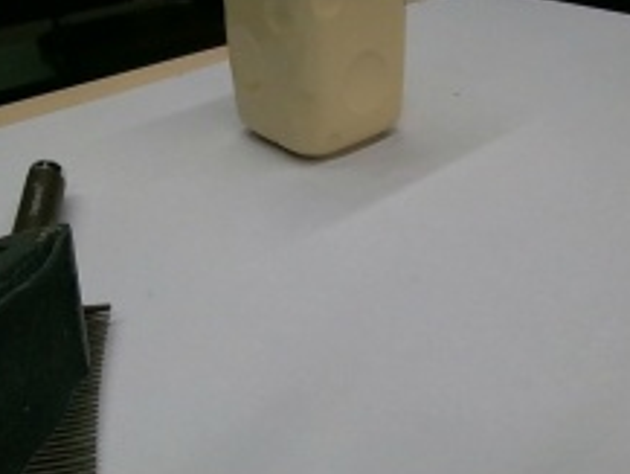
What's the camera's distance to pixel column 471, row 353? Use centimeters. Number only.
Answer: 22.7
What depth does the camera see pixel column 45, row 362 at? Use centimeters. Number only.
Answer: 8.5
How far would I have to move to get from pixel column 471, row 353 to pixel column 45, row 362 in a straight line? Use centimeters. Number only.
Answer: 17.2
How far is pixel column 425, row 423 from me, looking through this camera? Use centimeters. Number only.
Answer: 20.1
Give the depth of pixel column 590, row 234 relative to the camera. Use centimeters. Number only.
Answer: 28.8
Where along the depth axis is pixel column 251, row 469, counting from the camera? Use centimeters. Number only.
Answer: 19.0
Is pixel column 164, row 315 at less than 40 cm from the camera?
Answer: yes
